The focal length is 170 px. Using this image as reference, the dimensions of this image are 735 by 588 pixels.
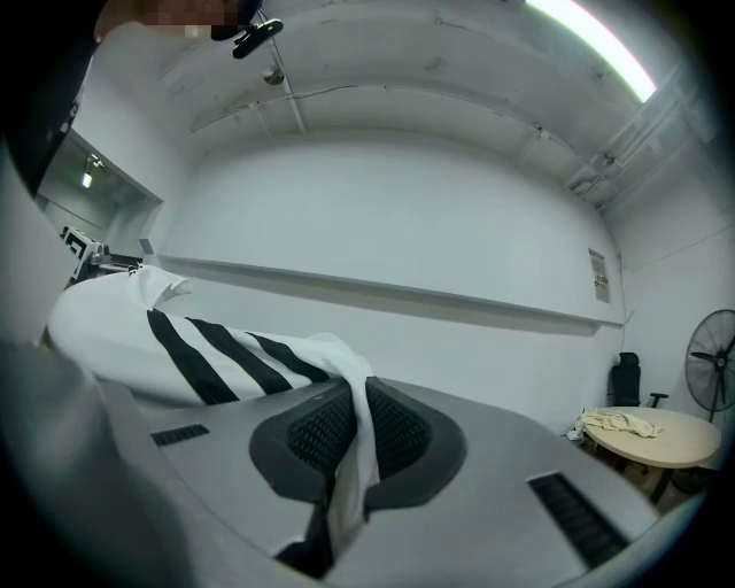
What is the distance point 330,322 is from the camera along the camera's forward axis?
46.91 inches

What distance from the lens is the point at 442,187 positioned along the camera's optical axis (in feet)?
3.985

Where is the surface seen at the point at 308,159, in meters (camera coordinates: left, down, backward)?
(0.551, -1.252, -1.354)

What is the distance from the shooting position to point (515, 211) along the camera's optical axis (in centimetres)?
115.1

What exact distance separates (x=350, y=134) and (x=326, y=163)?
1.610ft

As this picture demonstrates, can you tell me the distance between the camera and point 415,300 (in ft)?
3.899

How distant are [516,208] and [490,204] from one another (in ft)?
0.926

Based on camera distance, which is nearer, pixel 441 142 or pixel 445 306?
pixel 445 306

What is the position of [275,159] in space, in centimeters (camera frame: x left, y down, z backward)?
(93.6, -135.7, -139.2)

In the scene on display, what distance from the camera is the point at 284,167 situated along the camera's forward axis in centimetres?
135.4

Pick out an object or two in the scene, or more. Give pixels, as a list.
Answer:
- fabric (230, 355)

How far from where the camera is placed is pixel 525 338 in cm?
106.6

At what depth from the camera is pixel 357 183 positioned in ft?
4.127

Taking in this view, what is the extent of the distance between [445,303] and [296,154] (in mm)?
1915

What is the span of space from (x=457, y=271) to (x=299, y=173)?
5.047 ft

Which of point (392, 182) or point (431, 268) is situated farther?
point (392, 182)

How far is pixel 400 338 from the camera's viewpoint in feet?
3.759

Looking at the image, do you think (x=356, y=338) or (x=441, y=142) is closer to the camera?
(x=356, y=338)
